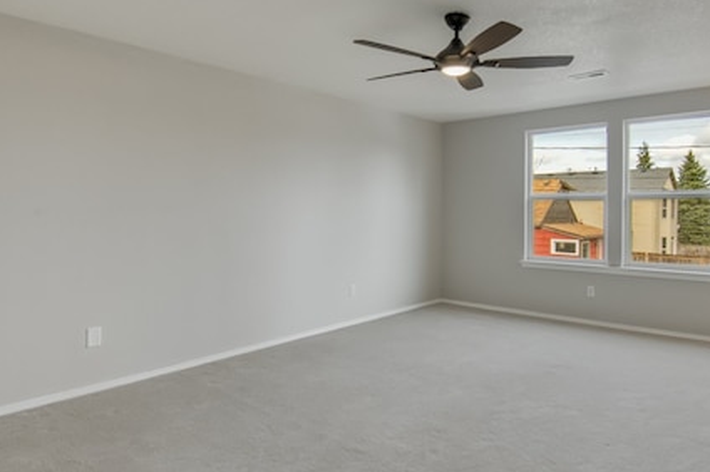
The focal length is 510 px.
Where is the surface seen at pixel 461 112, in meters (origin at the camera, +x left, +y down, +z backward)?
(-1.26, -1.46, -5.85)

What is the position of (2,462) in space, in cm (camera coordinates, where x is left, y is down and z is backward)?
(170, 110, -267)

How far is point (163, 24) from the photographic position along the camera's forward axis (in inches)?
131

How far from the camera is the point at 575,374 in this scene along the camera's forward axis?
374 centimetres

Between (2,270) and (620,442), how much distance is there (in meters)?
3.71

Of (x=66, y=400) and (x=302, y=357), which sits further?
(x=302, y=357)

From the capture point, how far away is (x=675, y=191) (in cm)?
479

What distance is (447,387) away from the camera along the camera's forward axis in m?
3.55

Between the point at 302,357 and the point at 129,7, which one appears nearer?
the point at 129,7

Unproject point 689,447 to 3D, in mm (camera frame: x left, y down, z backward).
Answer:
(-1748, 1105, -2568)

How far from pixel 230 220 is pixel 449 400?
7.65 feet

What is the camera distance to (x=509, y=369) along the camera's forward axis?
3897mm

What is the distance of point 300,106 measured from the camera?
490 centimetres

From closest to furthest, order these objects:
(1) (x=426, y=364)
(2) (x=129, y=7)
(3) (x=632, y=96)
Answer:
(2) (x=129, y=7)
(1) (x=426, y=364)
(3) (x=632, y=96)

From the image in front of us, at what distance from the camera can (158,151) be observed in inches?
155

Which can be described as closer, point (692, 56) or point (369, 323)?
point (692, 56)

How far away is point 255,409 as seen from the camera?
128 inches

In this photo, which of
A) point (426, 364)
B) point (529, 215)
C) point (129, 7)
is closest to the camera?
point (129, 7)

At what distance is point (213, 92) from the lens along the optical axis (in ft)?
13.9

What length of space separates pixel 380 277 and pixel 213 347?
2.15 metres

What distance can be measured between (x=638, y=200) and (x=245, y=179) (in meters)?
3.95

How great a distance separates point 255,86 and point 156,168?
118 centimetres

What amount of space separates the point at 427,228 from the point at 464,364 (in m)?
2.67
